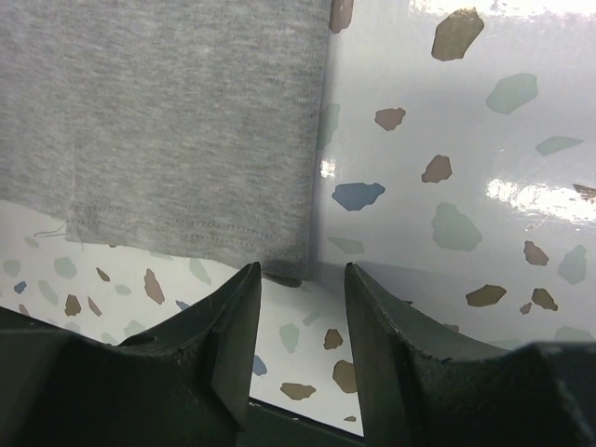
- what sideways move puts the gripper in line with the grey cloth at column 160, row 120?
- 60 millimetres to the left
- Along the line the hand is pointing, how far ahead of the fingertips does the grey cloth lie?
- 53 millimetres
